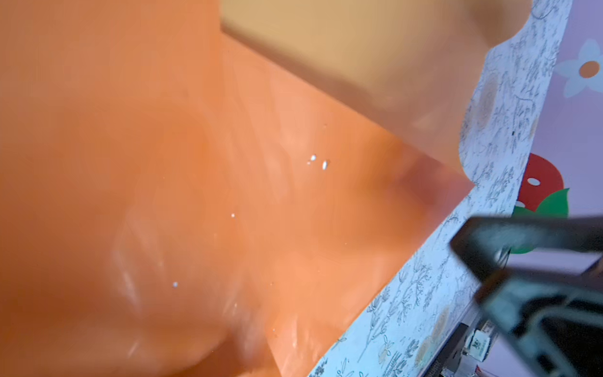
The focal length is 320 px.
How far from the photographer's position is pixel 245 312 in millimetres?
97

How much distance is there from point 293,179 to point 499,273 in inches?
2.43

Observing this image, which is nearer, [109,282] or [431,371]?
[109,282]

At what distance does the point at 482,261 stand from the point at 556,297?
2.6cm

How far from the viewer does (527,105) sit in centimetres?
37.4

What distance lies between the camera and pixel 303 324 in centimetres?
12.2

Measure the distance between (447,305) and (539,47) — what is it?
24.4cm

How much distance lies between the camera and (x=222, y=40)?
0.217 ft

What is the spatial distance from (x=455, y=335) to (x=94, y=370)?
41.7 cm

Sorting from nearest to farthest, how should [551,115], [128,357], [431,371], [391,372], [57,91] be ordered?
[57,91], [128,357], [391,372], [431,371], [551,115]

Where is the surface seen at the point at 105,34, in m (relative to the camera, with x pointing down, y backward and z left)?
(-0.023, -0.051, 0.032)

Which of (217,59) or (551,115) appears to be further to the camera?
(551,115)

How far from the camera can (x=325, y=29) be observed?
0.090 m

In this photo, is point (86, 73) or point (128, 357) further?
point (128, 357)

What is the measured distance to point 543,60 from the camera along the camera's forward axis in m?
0.370

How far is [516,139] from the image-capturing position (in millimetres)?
372

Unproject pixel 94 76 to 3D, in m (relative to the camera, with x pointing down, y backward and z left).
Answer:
(-0.017, -0.051, 0.035)

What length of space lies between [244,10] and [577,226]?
0.116 meters

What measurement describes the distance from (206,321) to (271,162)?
0.148 ft

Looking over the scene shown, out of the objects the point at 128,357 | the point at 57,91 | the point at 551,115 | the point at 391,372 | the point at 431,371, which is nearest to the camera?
the point at 57,91

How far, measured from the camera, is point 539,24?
1.036 ft

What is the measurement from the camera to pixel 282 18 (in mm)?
79

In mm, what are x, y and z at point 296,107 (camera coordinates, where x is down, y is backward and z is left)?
(-19, -86, 2)
